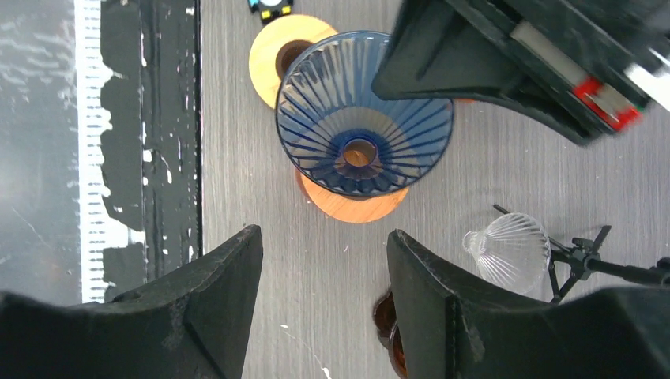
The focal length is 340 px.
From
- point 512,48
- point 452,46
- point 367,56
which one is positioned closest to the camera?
point 512,48

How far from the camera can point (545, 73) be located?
0.397 feet

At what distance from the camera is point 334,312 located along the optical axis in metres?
0.440

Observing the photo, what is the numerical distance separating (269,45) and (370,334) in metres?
0.381

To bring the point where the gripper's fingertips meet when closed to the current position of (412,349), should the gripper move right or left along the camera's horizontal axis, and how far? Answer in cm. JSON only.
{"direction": "right", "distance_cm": 2.8}

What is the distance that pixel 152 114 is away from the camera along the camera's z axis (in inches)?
15.65

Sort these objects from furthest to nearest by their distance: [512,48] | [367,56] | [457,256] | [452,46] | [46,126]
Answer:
[457,256]
[46,126]
[367,56]
[452,46]
[512,48]

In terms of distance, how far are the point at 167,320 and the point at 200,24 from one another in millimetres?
430

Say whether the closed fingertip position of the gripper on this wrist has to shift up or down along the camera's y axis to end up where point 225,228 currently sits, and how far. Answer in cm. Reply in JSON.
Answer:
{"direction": "down", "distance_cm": 2.4}

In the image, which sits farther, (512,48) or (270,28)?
(270,28)

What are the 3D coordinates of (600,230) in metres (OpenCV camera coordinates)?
(0.393, 0.054, 0.492)

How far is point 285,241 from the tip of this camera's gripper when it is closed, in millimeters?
287

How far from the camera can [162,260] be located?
404 millimetres

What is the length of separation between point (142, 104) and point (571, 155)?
0.579 metres

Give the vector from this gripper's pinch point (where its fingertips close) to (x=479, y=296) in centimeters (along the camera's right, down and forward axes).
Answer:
(3.5, 0.4, -7.6)

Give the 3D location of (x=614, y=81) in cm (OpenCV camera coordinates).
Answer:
(9.0, -3.6, 10.7)

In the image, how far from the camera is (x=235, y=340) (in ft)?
0.350

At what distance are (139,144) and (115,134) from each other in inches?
1.07

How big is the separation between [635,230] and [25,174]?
2.678 feet

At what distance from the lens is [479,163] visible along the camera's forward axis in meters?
0.469

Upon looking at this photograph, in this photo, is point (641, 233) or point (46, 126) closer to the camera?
point (46, 126)

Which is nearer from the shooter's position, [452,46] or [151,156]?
[452,46]

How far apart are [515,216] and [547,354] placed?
1.388ft

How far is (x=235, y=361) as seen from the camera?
0.353 feet

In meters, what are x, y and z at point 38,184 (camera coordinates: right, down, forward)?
(-0.327, -0.011, 0.377)

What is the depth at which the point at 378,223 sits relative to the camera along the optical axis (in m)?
0.447

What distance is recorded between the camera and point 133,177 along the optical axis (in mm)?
394
